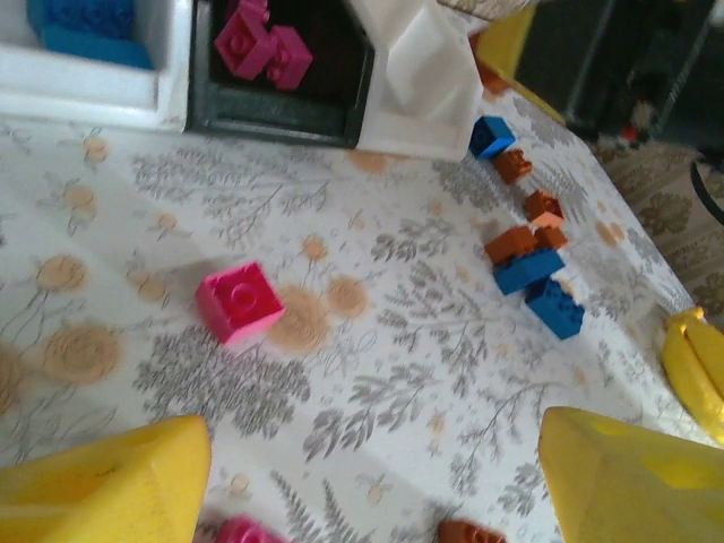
[request] Determine which of the magenta-pink square brick @ [238, 302] and the blue brick @ [554, 306] is farther from the gripper's fingertips and name it.
[reply] the blue brick
[request] To bring the small magenta plastic brick @ [244, 45] into line with the stationary gripper, toward which side of the picture should it be moved?
[reply] right
[request] Would the fingertips go beyond being level with the small magenta plastic brick @ [244, 45] if the gripper moved 5in the way it points?
[reply] nope
[request] vertically in the picture, does the blue brick @ [554, 306] go down or up to reach the small magenta plastic brick @ [244, 45]?
[reply] up
